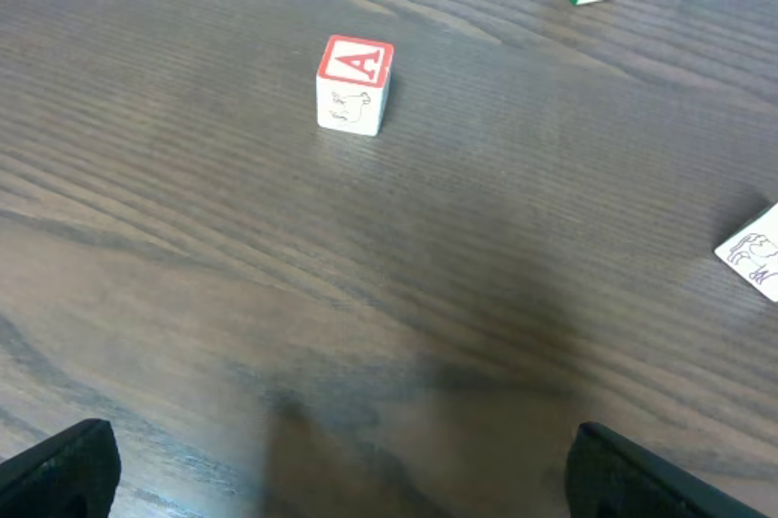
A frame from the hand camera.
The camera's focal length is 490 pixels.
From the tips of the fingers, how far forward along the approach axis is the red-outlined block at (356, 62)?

16.9 centimetres.

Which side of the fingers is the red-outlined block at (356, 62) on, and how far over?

Right: 0.8 centimetres.

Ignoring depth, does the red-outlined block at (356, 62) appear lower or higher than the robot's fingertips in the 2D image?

Higher.

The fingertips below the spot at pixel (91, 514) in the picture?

No.

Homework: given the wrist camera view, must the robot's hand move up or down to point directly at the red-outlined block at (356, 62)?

Up.

